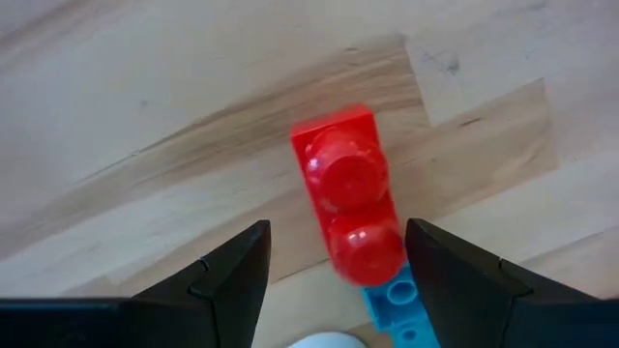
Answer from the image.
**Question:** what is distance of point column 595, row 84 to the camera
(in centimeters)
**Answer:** 12.8 cm

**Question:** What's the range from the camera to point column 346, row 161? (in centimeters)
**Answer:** 9.6 cm

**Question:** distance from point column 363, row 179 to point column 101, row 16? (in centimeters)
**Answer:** 11.0 cm

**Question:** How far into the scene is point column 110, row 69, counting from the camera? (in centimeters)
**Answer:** 11.8 cm

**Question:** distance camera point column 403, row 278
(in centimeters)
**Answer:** 13.1 cm

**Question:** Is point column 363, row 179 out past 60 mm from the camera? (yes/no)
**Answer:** Yes

